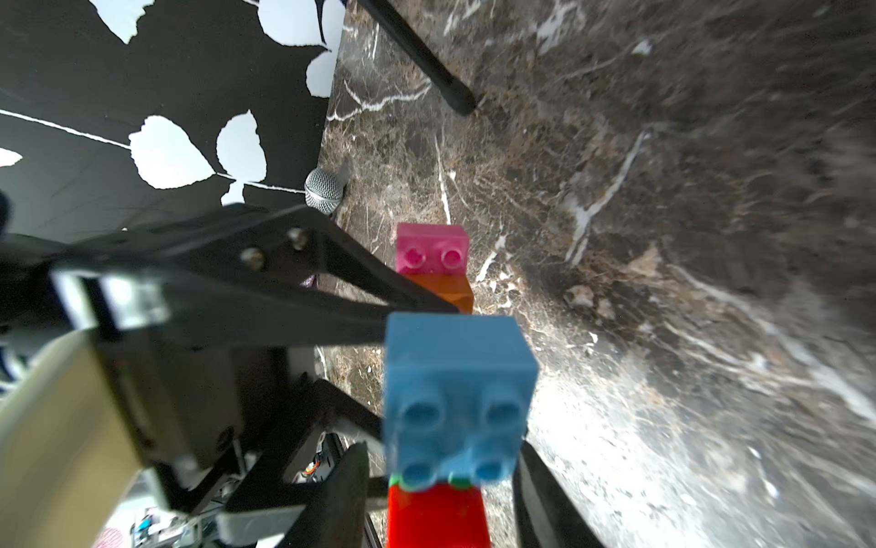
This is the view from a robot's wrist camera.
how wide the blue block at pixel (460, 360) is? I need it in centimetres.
3.0 centimetres or so.
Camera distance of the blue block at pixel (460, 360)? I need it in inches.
I'd estimate 2.5 inches.
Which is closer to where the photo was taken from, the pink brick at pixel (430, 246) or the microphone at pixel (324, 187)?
The pink brick is nearer the lens.
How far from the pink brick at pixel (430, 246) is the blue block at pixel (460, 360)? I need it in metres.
approx 0.077 metres
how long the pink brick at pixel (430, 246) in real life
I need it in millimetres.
I make the pink brick at pixel (430, 246) about 32 millimetres.
